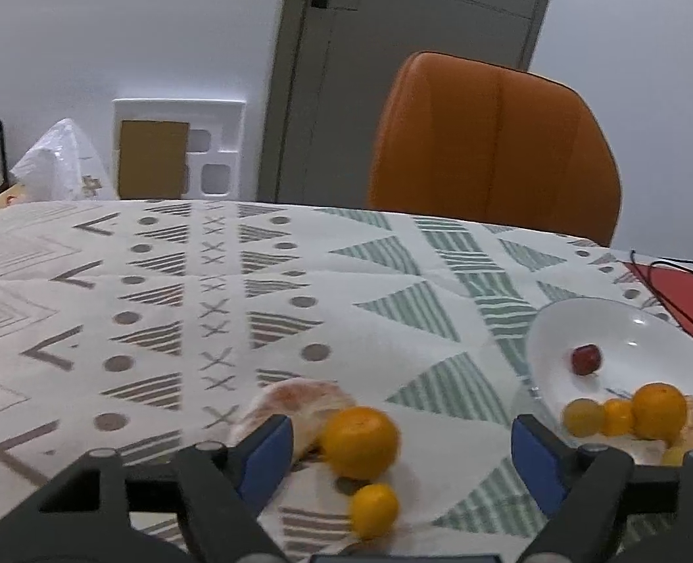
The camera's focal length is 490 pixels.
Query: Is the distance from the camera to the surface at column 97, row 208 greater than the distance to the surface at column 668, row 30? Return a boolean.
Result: False
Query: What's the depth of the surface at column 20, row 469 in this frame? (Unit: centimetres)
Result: Approx. 19.6 centimeters
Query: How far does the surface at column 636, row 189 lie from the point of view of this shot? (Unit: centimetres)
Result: Approx. 108.0 centimeters
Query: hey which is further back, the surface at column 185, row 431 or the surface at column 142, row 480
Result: The surface at column 185, row 431
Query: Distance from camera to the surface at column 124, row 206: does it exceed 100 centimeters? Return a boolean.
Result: False
